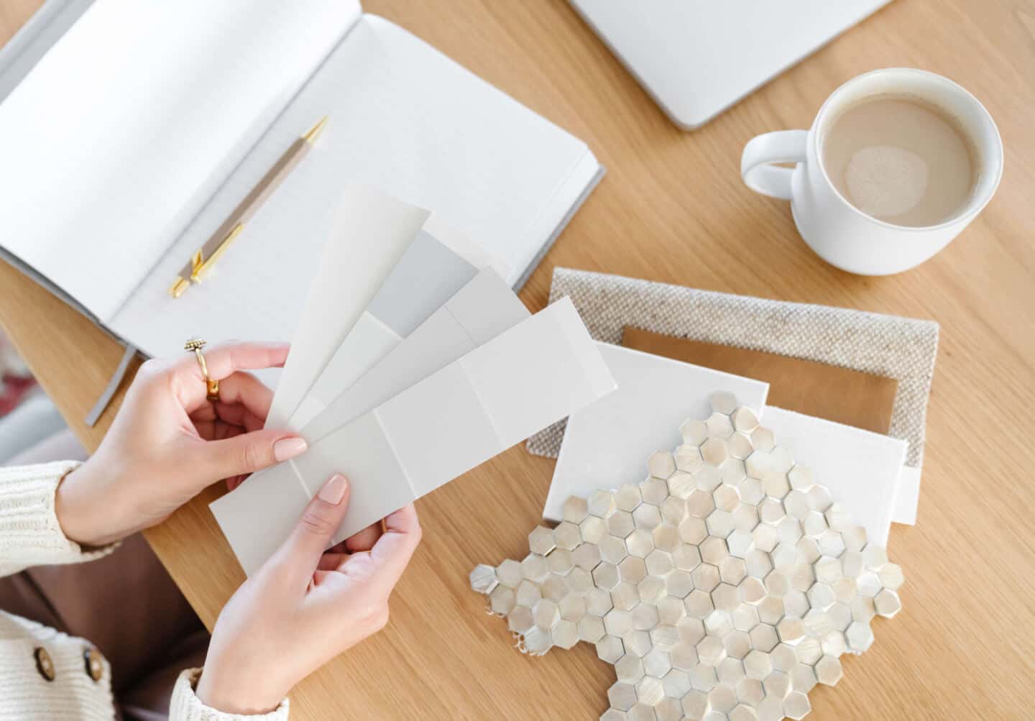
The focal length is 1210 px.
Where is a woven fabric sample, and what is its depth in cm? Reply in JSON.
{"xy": [761, 333], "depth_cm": 63.9}
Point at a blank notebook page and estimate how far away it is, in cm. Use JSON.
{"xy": [385, 151], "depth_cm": 66.7}
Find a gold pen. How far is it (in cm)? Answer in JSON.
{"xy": [244, 213], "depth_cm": 65.3}
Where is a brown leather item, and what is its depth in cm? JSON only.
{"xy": [785, 379], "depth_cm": 63.9}
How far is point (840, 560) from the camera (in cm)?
61.0
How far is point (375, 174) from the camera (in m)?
0.663
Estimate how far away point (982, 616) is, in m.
0.616
